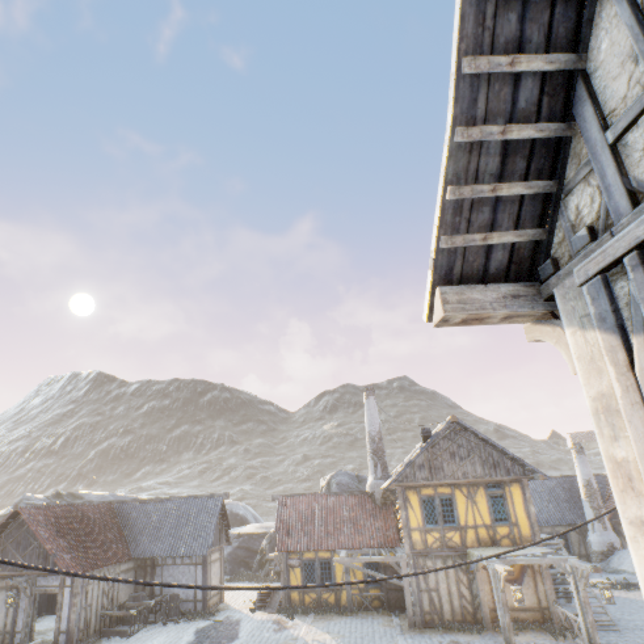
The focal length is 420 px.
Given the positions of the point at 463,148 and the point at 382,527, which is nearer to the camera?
the point at 463,148

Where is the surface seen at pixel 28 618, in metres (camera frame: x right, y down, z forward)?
(-12.99, 13.11, 16.57)

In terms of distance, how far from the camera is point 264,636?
1726 centimetres

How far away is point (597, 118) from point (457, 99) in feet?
2.82

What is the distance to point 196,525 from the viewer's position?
2293 centimetres

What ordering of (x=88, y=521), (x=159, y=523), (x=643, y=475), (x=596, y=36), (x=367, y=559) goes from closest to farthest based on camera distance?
1. (x=643, y=475)
2. (x=596, y=36)
3. (x=367, y=559)
4. (x=88, y=521)
5. (x=159, y=523)

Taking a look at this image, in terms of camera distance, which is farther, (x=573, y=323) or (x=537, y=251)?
(x=537, y=251)

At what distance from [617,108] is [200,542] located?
24958mm

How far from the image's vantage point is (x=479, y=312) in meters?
3.33

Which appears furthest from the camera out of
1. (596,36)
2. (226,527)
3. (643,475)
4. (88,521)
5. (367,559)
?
(226,527)

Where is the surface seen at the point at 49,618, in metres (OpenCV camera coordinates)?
(-15.24, 16.56, 21.03)

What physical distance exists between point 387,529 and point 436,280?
22.5 meters

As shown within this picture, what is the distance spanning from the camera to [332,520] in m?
23.4

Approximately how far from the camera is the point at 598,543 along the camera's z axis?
2722 centimetres

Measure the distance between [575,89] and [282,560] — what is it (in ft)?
78.8

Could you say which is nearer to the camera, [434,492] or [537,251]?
[537,251]

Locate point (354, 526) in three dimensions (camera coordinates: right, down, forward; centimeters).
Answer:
(174, 1152, 2301)

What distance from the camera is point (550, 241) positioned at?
11.1ft

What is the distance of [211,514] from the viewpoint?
23.4m

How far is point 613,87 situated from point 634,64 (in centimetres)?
16

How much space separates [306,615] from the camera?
20220mm

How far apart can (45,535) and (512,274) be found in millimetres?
22231

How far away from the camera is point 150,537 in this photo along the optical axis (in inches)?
887
